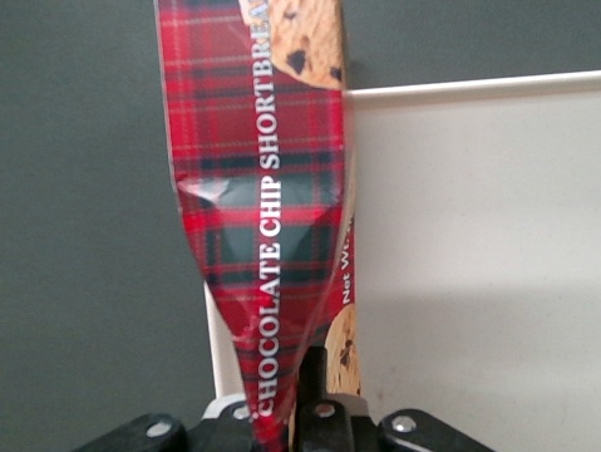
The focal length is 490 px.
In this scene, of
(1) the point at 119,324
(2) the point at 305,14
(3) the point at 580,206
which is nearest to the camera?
(2) the point at 305,14

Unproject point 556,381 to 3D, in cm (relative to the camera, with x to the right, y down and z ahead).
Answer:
(11.0, 6.7, 20.5)

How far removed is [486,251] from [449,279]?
0.063 ft

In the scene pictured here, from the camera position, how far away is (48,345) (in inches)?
8.84

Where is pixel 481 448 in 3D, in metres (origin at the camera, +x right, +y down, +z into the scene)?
(0.037, 0.046, 0.099)

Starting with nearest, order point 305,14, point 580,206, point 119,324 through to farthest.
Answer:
point 305,14
point 580,206
point 119,324

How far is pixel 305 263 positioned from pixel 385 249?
10.7cm

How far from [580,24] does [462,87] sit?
0.177 feet

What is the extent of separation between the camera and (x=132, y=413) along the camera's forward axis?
0.225 m

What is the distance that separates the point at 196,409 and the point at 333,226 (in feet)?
0.499

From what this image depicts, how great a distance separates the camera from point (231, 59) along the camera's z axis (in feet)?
0.347

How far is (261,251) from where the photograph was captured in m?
0.104

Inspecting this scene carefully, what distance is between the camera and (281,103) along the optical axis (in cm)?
10.5

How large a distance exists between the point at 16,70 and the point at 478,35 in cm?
19.6

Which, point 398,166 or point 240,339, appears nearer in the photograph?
point 240,339

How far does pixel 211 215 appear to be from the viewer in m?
0.107

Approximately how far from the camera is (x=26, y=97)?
0.213m

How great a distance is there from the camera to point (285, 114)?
106 millimetres

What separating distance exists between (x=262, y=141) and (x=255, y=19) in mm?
26

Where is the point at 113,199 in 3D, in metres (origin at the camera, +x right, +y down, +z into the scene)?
(-0.081, -0.012, 0.214)

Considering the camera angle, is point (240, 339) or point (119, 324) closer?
point (240, 339)

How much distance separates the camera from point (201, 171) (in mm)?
109

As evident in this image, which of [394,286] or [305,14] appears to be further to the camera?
[394,286]
